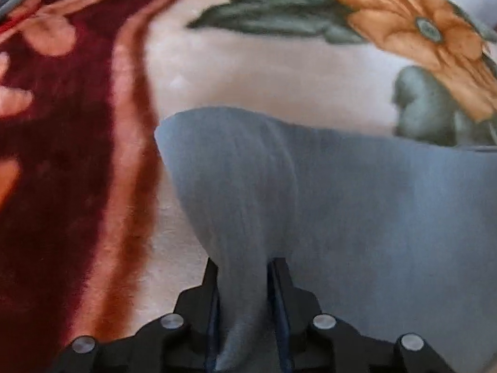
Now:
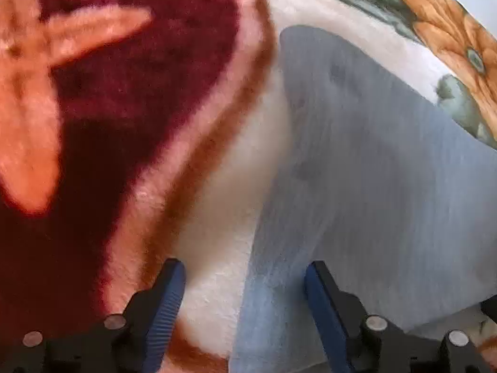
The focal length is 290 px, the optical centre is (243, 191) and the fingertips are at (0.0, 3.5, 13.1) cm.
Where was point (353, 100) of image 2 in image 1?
[271, 195]
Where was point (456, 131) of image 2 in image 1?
[427, 156]
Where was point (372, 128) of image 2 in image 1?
[304, 222]
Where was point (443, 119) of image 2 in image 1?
[406, 149]
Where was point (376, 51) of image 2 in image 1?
[303, 84]
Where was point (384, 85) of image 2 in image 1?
[309, 151]
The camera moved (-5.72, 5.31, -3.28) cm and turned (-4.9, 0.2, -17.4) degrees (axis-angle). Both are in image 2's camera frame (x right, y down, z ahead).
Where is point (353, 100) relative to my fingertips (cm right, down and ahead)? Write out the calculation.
Same point in image 1: (271, 195)
Lens distortion: too large to triangulate
Depth ≈ 17.3 cm
Right of the camera ≈ 7.2 cm
Down from the camera ≈ -6.0 cm
Offset = (right, down, depth) − fingertips = (7.2, -6.0, 17.3) − (0.0, 3.5, 13.1) = (7.2, -9.5, 4.2) cm
If I closed now, would that point be between the fingertips? no
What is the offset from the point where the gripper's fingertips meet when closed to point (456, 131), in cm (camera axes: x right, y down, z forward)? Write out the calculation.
Same point in image 1: (427, 156)
Lens distortion: too large to triangulate
Depth ≈ 21.0 cm
Right of the camera ≈ 19.6 cm
Down from the camera ≈ -5.5 cm
Offset = (right, down, depth) − fingertips = (19.6, -5.5, 21.0) − (0.0, 3.5, 13.1) = (19.6, -9.0, 7.9) cm
If I closed now, would that point be between the fingertips? no
